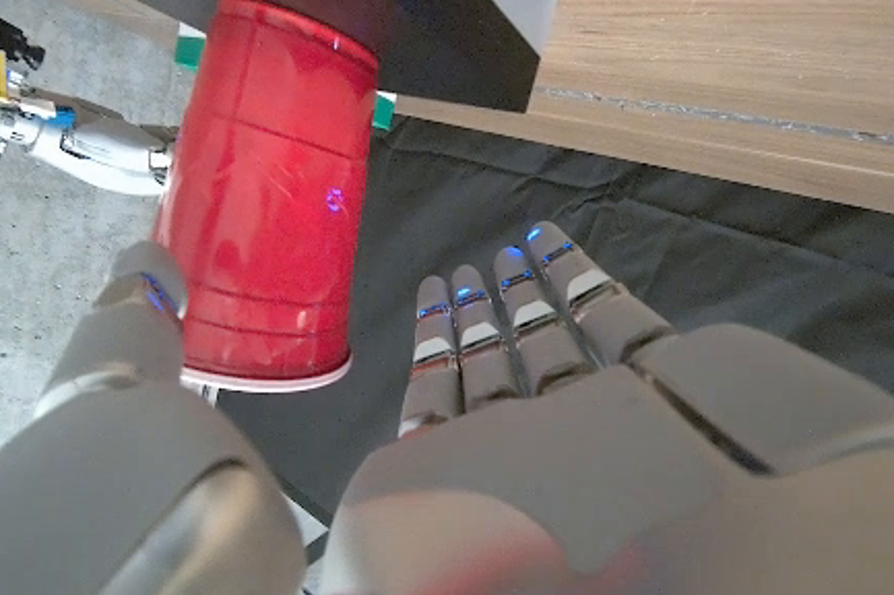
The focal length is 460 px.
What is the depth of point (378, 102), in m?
0.376
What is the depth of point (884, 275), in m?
0.546
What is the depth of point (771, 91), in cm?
30.8
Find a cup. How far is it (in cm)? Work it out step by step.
Pixel: (267, 201)
Opposite edges: (170, 186), (361, 205)
Size in the image = √((361 - 170)² + (205 - 186)²) = 192 px
True size ≈ 6.8 cm
Depth = focal length · true size / size in the image = 460 · 6.8 / 192 = 16.3 cm
